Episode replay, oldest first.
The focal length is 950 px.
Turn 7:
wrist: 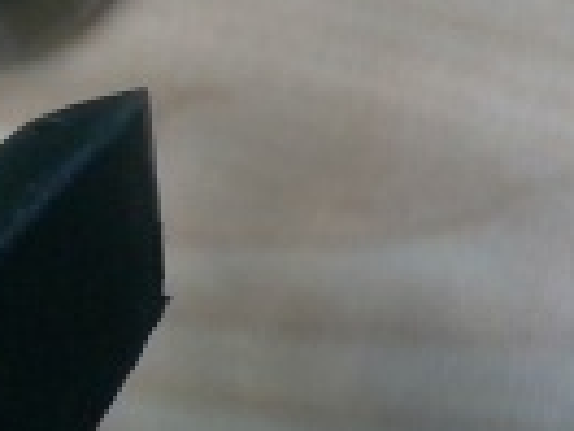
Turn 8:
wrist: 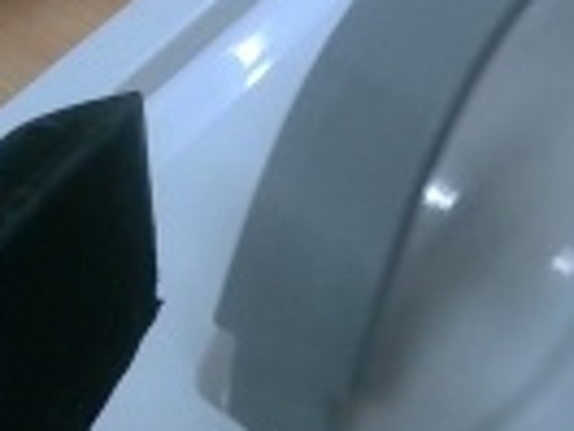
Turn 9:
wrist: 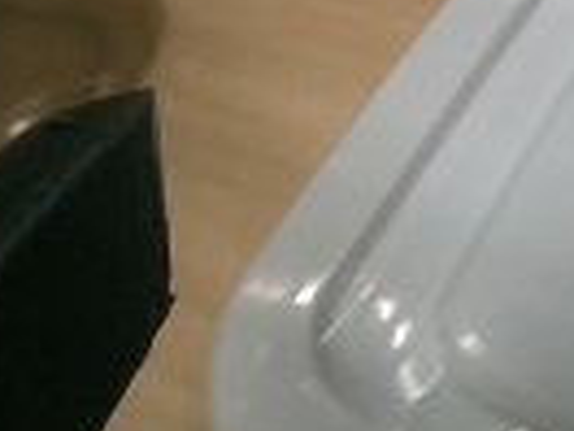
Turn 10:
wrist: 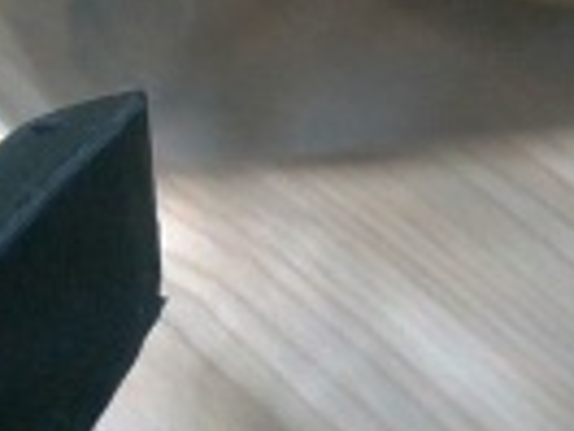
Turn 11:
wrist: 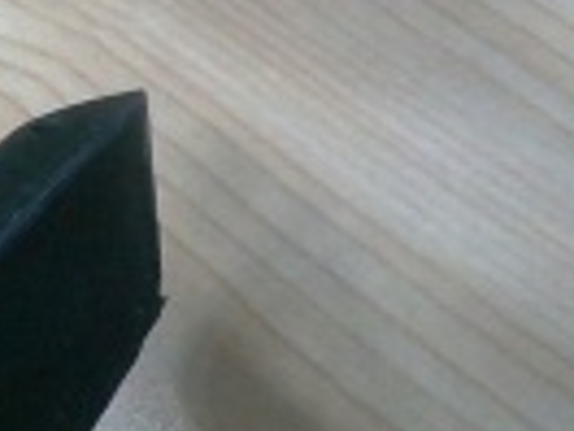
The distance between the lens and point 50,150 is eight centimetres.
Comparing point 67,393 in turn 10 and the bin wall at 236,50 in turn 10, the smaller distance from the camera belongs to point 67,393 in turn 10.
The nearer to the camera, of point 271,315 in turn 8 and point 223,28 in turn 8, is point 271,315 in turn 8.
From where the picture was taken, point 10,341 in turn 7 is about seven centimetres away.
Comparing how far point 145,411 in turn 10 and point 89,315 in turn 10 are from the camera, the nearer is point 89,315 in turn 10.
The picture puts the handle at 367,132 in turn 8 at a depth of twelve centimetres.
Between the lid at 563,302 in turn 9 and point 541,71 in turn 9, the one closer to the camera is the lid at 563,302 in turn 9.
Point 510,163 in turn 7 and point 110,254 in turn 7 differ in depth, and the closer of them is point 110,254 in turn 7.
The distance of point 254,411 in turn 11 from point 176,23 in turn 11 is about five centimetres.
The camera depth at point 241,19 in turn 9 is twenty-three centimetres.
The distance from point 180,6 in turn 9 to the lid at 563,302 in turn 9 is twelve centimetres.
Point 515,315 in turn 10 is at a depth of twelve centimetres.
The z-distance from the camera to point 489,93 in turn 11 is twelve centimetres.
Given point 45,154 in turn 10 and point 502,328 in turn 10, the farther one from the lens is point 502,328 in turn 10.
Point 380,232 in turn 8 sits twelve centimetres from the camera.
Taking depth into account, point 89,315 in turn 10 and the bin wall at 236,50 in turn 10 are seven centimetres apart.
